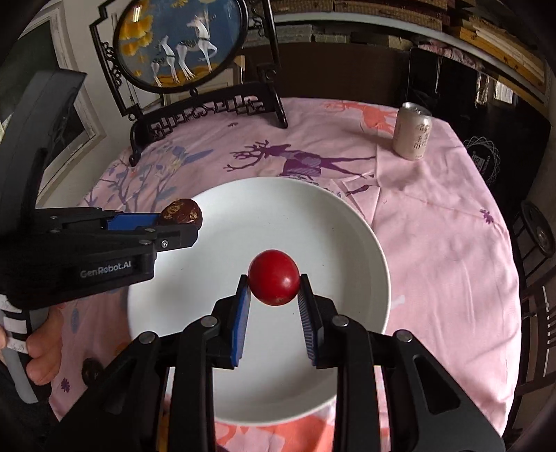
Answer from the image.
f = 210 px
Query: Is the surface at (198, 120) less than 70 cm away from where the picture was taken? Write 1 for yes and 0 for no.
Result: 1
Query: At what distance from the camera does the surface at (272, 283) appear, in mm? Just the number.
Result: 106
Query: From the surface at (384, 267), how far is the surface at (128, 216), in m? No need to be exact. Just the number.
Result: 0.22
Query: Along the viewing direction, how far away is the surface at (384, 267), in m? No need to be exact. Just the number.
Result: 0.17
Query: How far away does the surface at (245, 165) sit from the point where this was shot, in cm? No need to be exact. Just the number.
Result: 33
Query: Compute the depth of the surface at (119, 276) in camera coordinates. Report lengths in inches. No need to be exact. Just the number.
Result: 3
